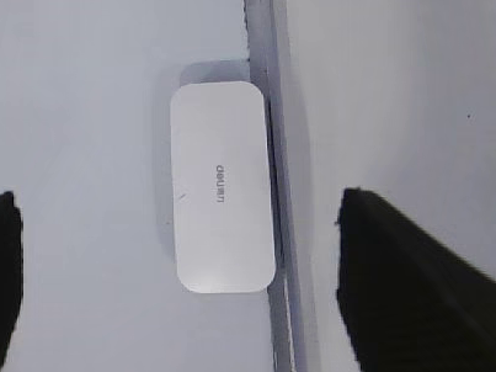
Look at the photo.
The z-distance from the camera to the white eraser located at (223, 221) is thirty-eight centimetres.
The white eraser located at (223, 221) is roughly six centimetres across.
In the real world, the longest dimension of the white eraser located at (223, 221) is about thirteen centimetres.
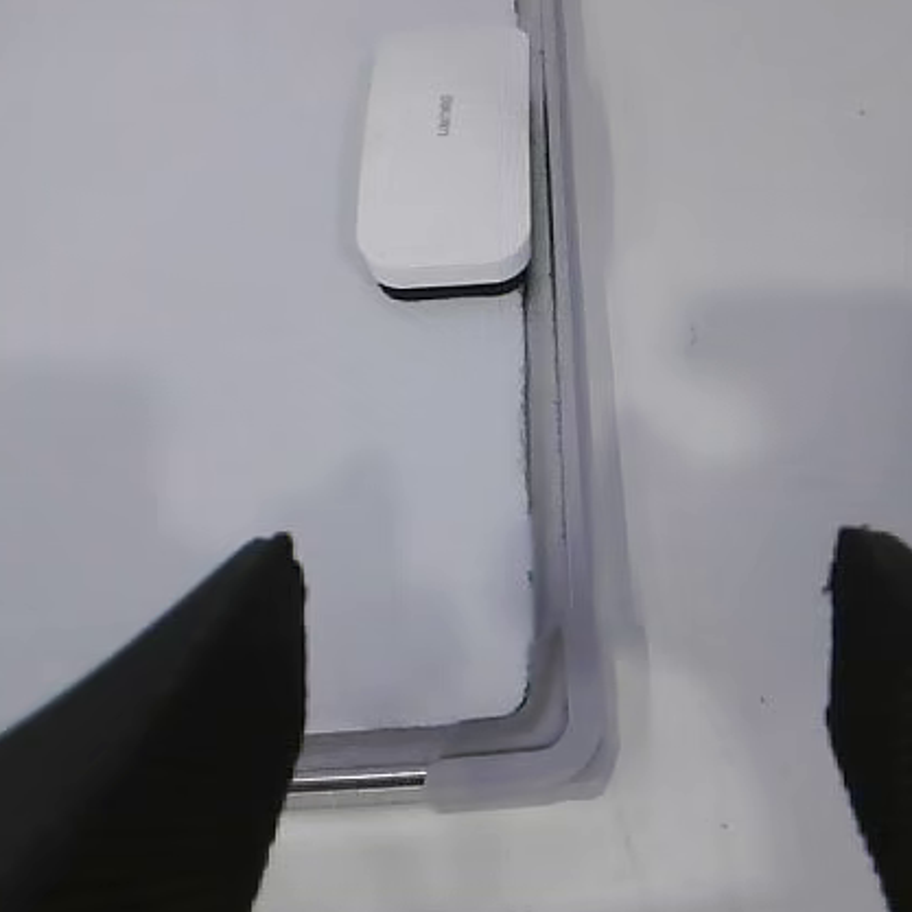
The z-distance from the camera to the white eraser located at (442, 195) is thirty-eight centimetres.
